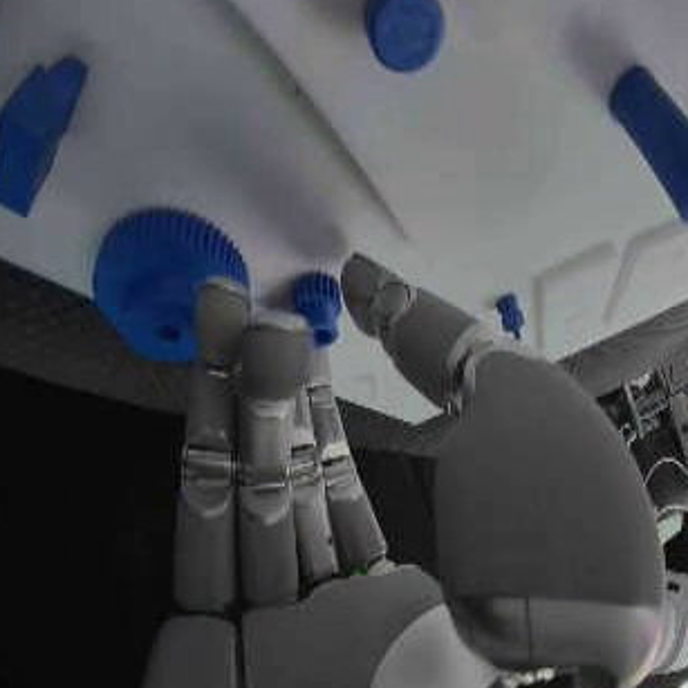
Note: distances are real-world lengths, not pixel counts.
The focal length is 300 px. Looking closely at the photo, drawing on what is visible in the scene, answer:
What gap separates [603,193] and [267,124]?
128 millimetres

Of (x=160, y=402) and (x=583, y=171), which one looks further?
(x=160, y=402)

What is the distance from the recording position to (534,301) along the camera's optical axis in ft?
0.545

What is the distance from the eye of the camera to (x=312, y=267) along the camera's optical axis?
12.5cm

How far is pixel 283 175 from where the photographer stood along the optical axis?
9.1 cm

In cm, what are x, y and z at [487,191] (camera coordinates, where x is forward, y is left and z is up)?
(8.8, -4.5, 4.1)

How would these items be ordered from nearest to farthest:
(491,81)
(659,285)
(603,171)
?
(491,81) < (603,171) < (659,285)

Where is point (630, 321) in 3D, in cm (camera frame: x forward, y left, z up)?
(20.9, -27.6, 2.8)

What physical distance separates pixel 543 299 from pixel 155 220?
7.52 inches

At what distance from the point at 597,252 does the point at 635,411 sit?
1222mm

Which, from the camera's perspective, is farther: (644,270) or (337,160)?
(644,270)

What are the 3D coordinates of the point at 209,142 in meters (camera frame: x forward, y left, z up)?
(0.077, 0.039, 0.046)

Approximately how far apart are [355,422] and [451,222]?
0.245 m

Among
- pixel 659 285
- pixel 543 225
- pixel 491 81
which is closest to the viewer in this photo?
pixel 491 81

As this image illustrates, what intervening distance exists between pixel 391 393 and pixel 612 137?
216 millimetres

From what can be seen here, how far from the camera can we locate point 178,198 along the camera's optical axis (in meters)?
0.088

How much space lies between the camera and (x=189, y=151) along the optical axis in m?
0.078

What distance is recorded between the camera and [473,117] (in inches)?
2.66

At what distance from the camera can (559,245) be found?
0.415 ft

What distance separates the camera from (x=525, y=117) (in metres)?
0.067

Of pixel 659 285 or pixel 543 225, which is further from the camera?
pixel 659 285

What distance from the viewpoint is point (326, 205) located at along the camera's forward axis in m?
0.102
